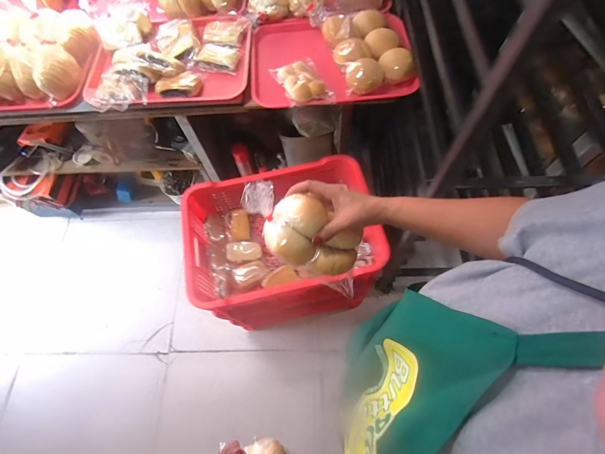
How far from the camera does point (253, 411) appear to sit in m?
1.115

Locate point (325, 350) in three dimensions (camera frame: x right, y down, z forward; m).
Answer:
(0.088, 0.469, 1.186)

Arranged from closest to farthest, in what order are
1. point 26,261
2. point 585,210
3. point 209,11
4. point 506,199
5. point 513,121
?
point 585,210 → point 506,199 → point 209,11 → point 513,121 → point 26,261

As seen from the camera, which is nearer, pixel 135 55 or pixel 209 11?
pixel 135 55

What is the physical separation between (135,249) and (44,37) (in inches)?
36.84

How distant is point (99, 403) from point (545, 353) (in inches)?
56.28

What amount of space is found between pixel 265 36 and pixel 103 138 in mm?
746

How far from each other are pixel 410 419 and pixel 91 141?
1325mm

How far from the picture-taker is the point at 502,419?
7.33 inches

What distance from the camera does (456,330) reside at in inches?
9.45

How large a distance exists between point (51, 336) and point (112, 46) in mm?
1132

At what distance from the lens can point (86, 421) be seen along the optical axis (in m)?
1.109

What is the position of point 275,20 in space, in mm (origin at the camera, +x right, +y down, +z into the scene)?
(-71, -555, 835)

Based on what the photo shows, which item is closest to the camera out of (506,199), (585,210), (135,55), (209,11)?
(585,210)

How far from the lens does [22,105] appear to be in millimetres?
760

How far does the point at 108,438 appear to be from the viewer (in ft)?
3.591

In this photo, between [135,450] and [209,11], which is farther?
[135,450]

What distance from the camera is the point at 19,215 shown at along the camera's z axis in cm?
146.6

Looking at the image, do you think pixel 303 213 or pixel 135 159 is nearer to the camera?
pixel 303 213

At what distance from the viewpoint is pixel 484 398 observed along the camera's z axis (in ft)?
0.664

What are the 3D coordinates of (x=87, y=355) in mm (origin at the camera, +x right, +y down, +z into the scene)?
(-840, 500, 1214)

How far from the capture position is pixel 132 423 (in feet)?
3.692

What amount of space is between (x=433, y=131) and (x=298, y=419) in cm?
105.0
